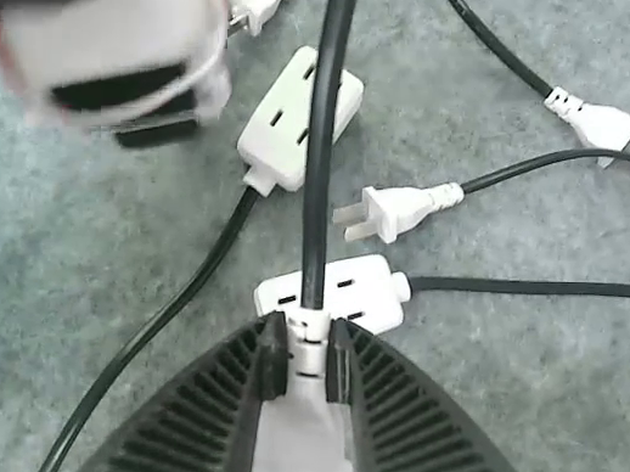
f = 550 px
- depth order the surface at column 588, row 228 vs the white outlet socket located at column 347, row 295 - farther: The surface at column 588, row 228.
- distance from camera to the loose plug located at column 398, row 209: 0.21 meters.
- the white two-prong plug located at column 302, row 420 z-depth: 0.13 meters.
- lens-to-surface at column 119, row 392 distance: 0.20 meters.
